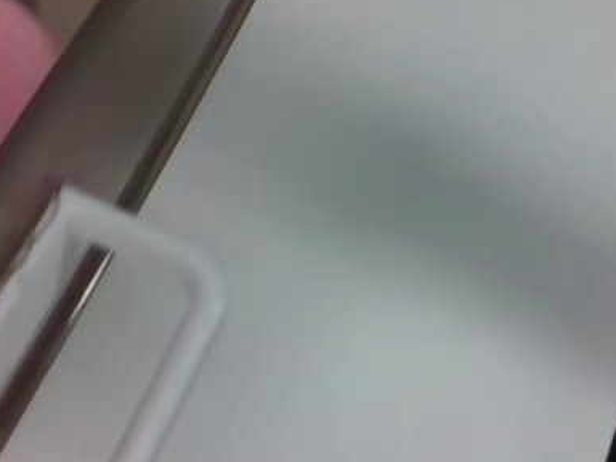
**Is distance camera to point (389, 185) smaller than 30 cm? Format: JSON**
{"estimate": false}

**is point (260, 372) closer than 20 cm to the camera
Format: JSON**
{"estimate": false}

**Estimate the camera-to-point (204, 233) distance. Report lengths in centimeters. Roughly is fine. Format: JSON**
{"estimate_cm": 41}

